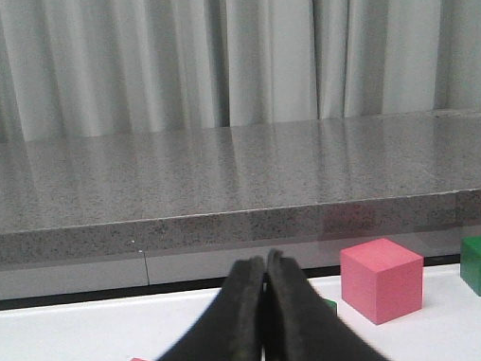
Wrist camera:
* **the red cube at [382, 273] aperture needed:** 8 cm
